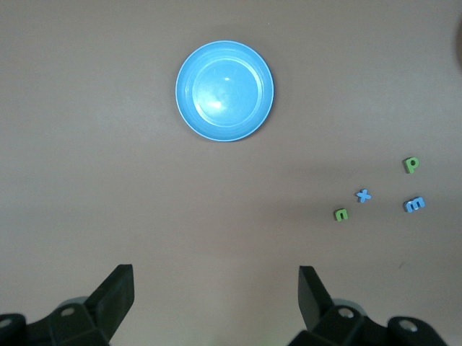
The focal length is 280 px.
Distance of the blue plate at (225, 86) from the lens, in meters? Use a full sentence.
The blue plate at (225, 86) is at a depth of 0.580 m.
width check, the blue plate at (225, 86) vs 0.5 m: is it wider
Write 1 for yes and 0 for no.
0
